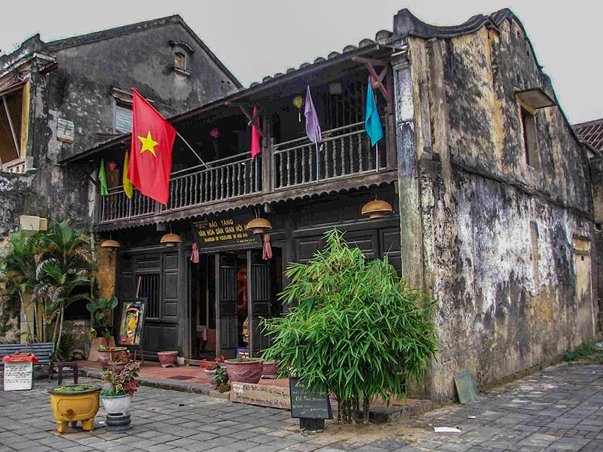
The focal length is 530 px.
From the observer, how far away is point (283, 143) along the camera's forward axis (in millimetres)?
9555

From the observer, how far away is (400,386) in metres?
6.29

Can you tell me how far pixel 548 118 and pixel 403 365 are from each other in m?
9.33

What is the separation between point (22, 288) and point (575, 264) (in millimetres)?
13153

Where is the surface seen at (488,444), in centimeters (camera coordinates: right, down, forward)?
(198, 232, 559)

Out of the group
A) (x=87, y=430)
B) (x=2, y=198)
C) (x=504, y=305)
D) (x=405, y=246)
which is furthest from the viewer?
(x=2, y=198)

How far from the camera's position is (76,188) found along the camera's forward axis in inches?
534

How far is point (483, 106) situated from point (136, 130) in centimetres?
652

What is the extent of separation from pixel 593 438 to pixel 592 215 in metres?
11.2

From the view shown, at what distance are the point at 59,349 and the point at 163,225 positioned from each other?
3.69 meters

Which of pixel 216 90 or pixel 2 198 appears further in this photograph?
pixel 216 90

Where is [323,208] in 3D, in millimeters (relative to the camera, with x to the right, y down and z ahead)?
(400, -320, 9711)

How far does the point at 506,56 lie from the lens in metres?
11.1

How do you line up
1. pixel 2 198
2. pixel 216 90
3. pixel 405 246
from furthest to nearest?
pixel 216 90
pixel 2 198
pixel 405 246

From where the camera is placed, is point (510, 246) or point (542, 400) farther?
point (510, 246)

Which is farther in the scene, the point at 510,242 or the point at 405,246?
the point at 510,242

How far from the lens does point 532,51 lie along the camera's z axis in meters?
12.7

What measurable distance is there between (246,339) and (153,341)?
2801 millimetres

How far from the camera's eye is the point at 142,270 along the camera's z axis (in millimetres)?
13336

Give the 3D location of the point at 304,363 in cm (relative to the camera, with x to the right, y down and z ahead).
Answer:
(4, 162, 619)

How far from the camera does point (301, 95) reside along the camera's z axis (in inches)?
377

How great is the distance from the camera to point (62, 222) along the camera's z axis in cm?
1220

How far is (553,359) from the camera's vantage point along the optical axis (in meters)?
11.3
